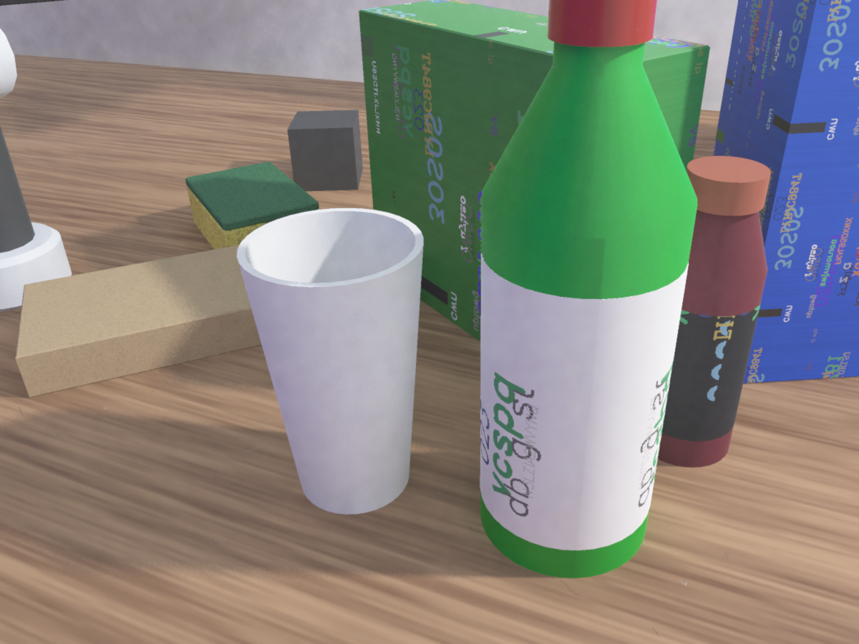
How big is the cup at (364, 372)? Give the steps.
Physical size ≈ 12.4 cm
Edge pixels: (319, 210), (399, 493)
Size in the image = √((399 - 319)² + (493 - 210)²) = 294 px
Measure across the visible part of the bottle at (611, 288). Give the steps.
Physical size ≈ 6.4 cm
Edge pixels: (481, 287), (684, 289)
Size in the image = √((684 - 481)² + (289 - 287)²) = 203 px
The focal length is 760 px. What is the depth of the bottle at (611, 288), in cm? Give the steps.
Depth = focal length × physical size / size in the image = 760 × 6.4 / 203 = 24.0 cm
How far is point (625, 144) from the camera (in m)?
0.216
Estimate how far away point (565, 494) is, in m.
0.267
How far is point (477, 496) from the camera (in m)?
0.328
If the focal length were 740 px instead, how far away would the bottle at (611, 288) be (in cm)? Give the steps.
Depth = focal length × physical size / size in the image = 740 × 6.4 / 203 = 23.3 cm
